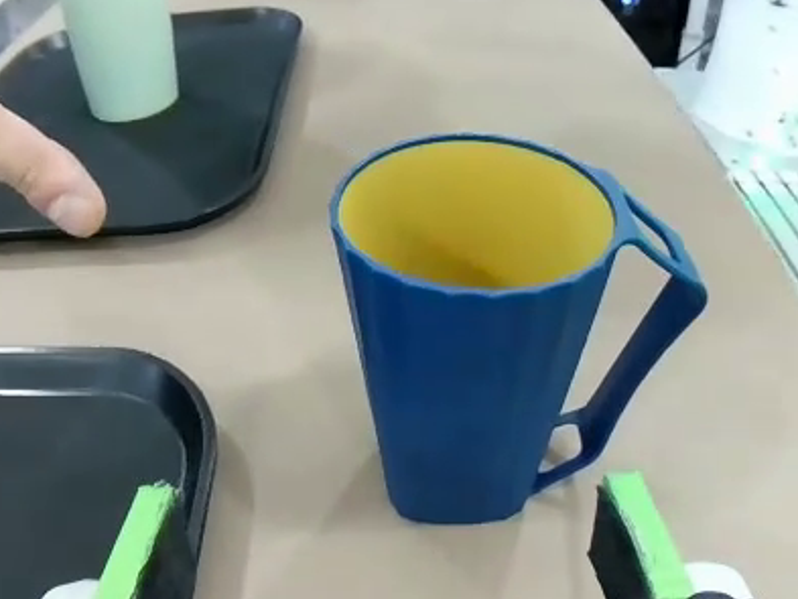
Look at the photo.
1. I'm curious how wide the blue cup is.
99 mm
